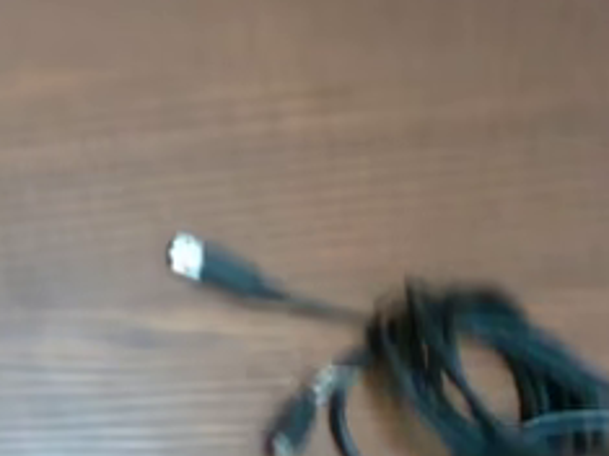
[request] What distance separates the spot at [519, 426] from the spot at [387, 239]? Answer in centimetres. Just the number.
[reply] 10.0
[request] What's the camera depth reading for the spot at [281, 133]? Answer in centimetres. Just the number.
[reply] 41.4
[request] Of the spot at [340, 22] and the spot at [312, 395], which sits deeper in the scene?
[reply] spot at [340, 22]
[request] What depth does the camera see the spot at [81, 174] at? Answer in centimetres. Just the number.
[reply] 34.7
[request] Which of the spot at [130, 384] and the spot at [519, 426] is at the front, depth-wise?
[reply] spot at [130, 384]
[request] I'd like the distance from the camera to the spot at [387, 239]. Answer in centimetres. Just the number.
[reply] 40.9
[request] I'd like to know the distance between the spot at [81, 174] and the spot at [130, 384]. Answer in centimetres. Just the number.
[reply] 9.5
